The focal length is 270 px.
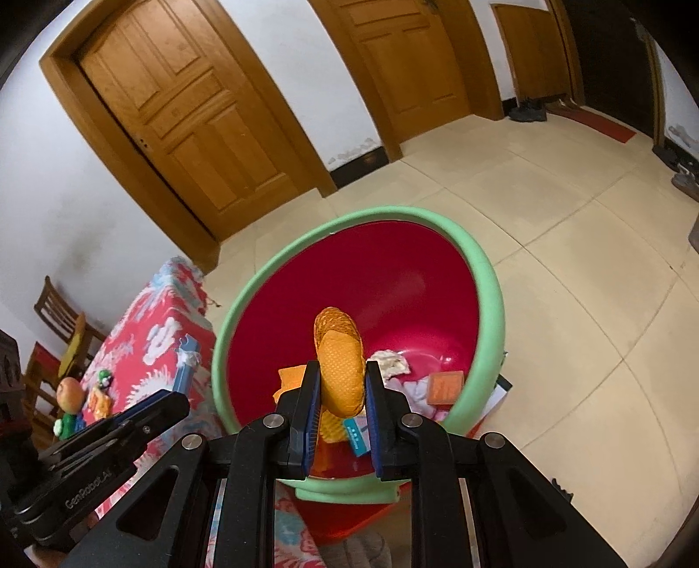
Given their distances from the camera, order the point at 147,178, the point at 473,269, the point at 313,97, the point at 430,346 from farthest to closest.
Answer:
the point at 147,178
the point at 313,97
the point at 430,346
the point at 473,269

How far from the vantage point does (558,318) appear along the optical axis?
1.861 ft

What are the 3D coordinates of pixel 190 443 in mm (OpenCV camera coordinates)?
(-44, 42, 61)

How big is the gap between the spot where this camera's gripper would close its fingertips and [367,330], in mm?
256

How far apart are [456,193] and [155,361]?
3.905 feet

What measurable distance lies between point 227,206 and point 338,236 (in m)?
1.61

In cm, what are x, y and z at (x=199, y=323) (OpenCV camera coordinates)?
(-19.8, 3.4, 33.6)

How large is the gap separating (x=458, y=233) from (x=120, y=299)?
2110 mm

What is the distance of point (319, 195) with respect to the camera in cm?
152.8

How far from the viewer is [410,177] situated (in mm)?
1253

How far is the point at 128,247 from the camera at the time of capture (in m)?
1.26

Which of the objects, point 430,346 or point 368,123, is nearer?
point 430,346

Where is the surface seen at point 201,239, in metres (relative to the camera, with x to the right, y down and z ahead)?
(-0.920, -0.389, 1.550)

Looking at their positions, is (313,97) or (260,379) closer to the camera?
(260,379)

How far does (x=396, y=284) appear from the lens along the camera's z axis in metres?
0.31

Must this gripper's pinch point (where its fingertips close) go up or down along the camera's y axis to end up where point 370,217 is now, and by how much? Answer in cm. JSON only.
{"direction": "up", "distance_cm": 11.3}

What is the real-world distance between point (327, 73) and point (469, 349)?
137.9 centimetres

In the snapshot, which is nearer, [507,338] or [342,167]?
[507,338]

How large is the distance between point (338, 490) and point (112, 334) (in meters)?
0.52

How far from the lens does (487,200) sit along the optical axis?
939mm

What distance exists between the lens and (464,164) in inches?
45.13

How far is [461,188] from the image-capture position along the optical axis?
104.7 cm

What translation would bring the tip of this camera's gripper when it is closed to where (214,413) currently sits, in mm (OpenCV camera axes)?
(-110, 60, 67)

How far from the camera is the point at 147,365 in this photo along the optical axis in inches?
9.60

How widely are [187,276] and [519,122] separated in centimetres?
199.3

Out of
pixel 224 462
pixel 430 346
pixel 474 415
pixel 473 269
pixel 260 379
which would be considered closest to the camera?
pixel 224 462

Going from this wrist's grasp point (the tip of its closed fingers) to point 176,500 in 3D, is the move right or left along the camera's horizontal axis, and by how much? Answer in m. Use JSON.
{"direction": "left", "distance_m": 0.040}
